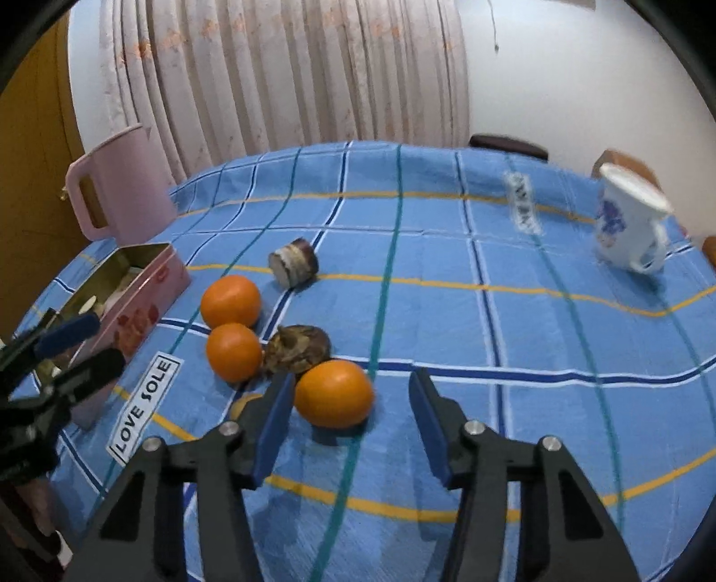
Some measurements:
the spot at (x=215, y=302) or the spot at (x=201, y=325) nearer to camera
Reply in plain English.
The spot at (x=215, y=302) and the spot at (x=201, y=325) differ in depth, and the closer of them is the spot at (x=215, y=302).
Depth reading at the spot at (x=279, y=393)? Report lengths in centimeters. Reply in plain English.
Relative to the camera, the spot at (x=279, y=393) sits at a depth of 10 cm.
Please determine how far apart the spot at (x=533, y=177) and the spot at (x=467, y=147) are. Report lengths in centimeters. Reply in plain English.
The 3D distance between the spot at (x=533, y=177) and the spot at (x=467, y=147) comes to 223 cm.
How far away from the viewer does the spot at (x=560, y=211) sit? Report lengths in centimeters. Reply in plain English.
Along the camera's viewing axis, the spot at (x=560, y=211) is 25 cm out.
